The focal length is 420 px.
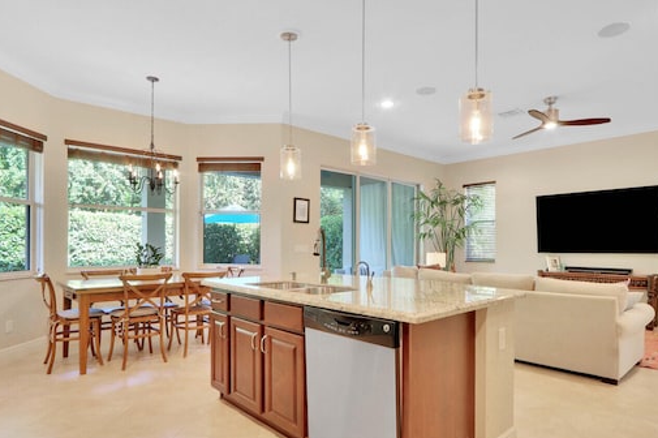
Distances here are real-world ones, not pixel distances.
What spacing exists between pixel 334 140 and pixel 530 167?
11.3ft

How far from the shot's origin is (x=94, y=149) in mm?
5120

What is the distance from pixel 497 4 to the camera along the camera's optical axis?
9.70 feet

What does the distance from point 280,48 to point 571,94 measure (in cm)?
340

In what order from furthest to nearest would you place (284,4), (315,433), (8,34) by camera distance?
(8,34)
(284,4)
(315,433)

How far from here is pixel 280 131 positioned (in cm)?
567

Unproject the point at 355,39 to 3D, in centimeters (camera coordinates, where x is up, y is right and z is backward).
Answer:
(153, 22, -355)

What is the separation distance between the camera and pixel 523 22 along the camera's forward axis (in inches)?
126

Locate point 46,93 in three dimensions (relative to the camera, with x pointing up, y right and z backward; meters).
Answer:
(1.41, -3.16, -4.76)

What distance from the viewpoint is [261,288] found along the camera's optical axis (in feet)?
8.72

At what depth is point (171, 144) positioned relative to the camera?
223 inches

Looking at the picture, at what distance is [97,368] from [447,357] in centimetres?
341

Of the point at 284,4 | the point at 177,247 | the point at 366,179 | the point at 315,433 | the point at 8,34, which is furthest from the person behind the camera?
the point at 366,179

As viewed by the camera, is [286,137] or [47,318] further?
[286,137]

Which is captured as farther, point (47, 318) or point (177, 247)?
point (177, 247)

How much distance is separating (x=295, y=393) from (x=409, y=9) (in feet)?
8.98

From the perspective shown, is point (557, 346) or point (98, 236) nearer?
point (557, 346)

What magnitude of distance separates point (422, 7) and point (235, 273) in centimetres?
395

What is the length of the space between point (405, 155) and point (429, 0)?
15.4 feet

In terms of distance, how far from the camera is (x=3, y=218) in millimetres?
4308

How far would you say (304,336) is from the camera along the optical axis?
7.69ft

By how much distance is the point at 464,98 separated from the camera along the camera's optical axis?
253 centimetres

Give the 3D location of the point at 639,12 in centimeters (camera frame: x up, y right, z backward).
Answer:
(154, 231, -303)
